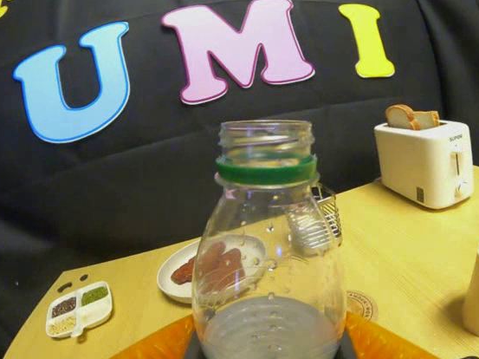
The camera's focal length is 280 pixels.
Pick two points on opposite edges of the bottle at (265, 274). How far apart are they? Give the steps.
True span ≈ 5.5 cm
Edge pixels: (192, 279), (340, 269)
Span in pixels = √((340 - 192)² + (279 - 269)²) = 148 px
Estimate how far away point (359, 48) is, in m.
0.738
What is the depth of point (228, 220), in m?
0.094
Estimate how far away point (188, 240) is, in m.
0.656
